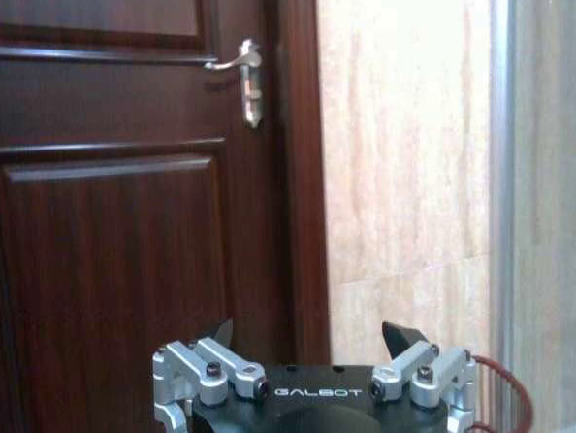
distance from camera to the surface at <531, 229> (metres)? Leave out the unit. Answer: 0.87
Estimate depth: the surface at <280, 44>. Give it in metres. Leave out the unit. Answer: 0.67
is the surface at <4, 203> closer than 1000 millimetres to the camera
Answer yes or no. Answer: Yes.
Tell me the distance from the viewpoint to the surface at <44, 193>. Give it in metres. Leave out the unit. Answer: 0.64
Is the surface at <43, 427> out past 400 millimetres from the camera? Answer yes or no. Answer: Yes.
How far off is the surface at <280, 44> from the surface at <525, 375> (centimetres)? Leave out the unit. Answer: 95
